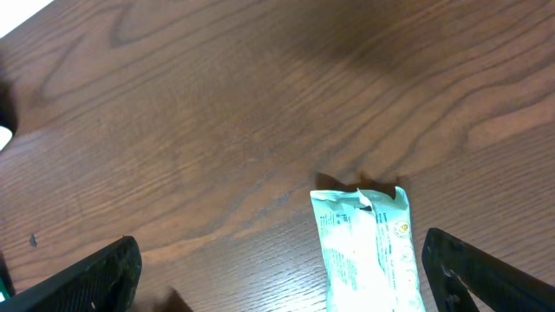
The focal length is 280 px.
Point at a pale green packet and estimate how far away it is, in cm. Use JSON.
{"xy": [362, 220], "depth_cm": 22.0}
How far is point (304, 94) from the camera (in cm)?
26.1
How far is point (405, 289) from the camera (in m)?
0.211
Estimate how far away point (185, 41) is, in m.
0.295
